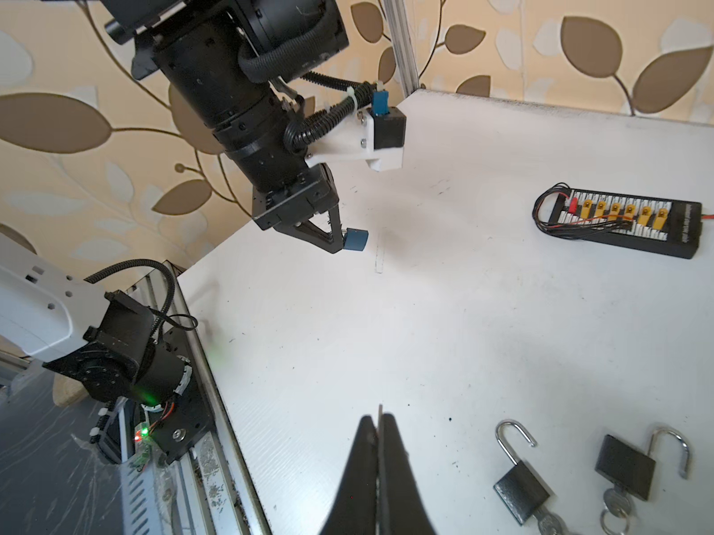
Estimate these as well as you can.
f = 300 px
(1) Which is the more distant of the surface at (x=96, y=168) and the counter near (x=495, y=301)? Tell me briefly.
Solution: the surface at (x=96, y=168)
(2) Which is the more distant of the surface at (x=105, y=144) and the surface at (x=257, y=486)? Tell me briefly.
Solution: the surface at (x=105, y=144)
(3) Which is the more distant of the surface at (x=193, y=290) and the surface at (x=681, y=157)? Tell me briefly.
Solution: the surface at (x=193, y=290)
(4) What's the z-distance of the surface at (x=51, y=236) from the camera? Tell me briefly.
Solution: 547 millimetres, roughly.
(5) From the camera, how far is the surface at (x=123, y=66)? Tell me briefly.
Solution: 503 millimetres from the camera.
